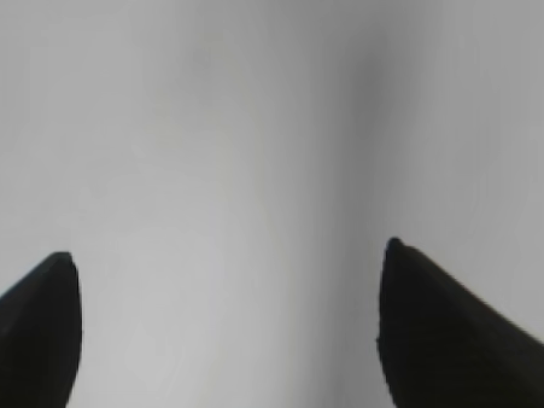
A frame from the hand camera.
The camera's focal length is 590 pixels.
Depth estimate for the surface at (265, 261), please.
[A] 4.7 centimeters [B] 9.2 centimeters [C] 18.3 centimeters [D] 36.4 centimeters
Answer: [D] 36.4 centimeters
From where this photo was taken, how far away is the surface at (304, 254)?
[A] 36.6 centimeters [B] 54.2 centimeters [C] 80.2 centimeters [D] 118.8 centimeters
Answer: [A] 36.6 centimeters
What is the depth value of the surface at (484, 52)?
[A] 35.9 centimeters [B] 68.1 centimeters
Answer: [A] 35.9 centimeters
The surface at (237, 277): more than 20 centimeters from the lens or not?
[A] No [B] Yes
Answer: [B] Yes
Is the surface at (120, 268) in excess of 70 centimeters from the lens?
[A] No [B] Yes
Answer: [A] No
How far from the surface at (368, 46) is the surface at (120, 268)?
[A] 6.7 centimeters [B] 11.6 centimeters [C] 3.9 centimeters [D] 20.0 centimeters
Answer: [D] 20.0 centimeters
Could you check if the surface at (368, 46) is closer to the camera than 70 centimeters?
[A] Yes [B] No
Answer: [A] Yes
